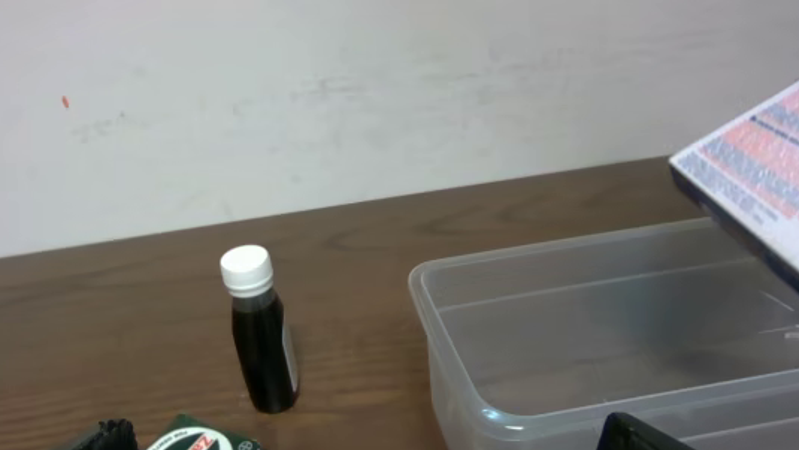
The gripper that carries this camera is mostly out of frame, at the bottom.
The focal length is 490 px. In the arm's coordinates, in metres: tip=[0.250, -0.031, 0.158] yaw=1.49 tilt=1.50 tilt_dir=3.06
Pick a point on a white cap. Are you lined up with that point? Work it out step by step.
White cap: at (244, 262)
Spot straight below the gripper: below the picture
Gap right in the picture ≈ -0.073 m
Gap up in the picture ≈ 0.195 m
Picture right, in the arm's axes = (cos(yaw), sin(yaw)) = (cos(1.49), sin(1.49)) = (0.081, 0.997)
Picture up, in the arm's axes = (-sin(yaw), cos(yaw)) = (-0.997, 0.081)
Move = gap right × picture right + gap up × picture up = -0.073 × (0.081, 0.997) + 0.195 × (-0.997, 0.081) = (-0.200, -0.057) m
Target = tip + move = (0.250, -0.031) + (-0.200, -0.057) = (0.050, -0.088) m
Length of the move = √((-0.200)² + (-0.057)²) = 0.208 m
Lined up (within 0.02 m)? 0.208 ≥ 0.02, so no
